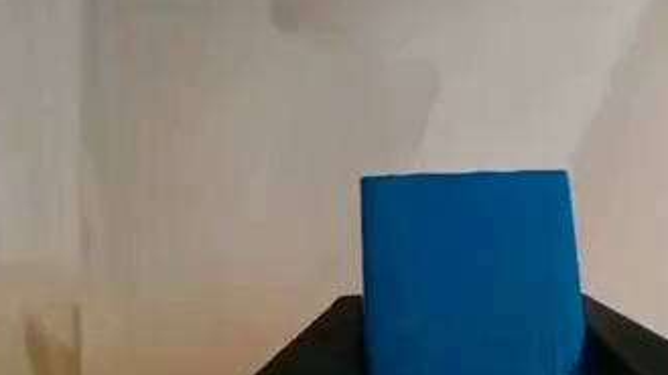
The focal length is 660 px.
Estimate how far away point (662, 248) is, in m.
0.225
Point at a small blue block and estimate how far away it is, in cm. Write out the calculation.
Position in the image: (472, 282)
Edges: (364, 285), (579, 275)
Span in the image = √((579 − 364)² + (285 − 275)²) = 215 px
True span ≈ 2.9 cm
Distance from the camera = focal length × true span / span in the image = 660 × 2.9 / 215 = 8.9 cm
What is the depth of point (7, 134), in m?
0.184
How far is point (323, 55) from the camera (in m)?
0.177
